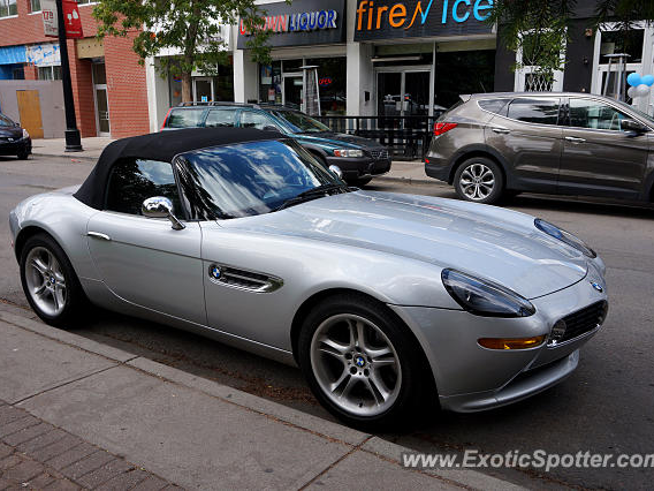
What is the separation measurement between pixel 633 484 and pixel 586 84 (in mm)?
15081

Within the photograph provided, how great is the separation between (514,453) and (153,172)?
9.05 ft

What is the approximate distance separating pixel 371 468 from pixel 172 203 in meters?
2.06

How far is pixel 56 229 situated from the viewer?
4482 millimetres

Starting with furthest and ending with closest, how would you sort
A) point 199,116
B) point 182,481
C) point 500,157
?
point 199,116
point 500,157
point 182,481

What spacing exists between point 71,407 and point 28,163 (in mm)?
18111

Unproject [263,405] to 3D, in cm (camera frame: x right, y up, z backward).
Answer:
(-33, -83, -328)

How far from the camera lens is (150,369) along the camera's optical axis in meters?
3.75

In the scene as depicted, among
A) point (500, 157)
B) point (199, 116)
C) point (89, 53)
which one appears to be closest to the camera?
point (500, 157)

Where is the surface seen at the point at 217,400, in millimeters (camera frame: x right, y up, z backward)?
(-587, -826, -3336)

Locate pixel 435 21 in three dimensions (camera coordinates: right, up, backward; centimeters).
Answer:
(310, 638, -1796)

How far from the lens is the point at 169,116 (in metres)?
13.4

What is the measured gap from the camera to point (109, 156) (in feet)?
14.7

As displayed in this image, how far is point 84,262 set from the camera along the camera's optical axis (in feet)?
14.3

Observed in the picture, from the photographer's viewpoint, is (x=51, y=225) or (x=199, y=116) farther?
(x=199, y=116)

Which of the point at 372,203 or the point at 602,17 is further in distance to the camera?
the point at 372,203

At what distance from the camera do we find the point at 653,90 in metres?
15.3

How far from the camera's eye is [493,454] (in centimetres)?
303

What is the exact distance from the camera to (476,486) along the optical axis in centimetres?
259

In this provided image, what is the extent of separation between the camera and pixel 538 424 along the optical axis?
3.31m

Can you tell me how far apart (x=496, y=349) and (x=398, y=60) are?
1830 centimetres

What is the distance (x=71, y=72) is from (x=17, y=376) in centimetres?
2769

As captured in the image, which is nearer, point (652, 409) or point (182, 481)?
point (182, 481)
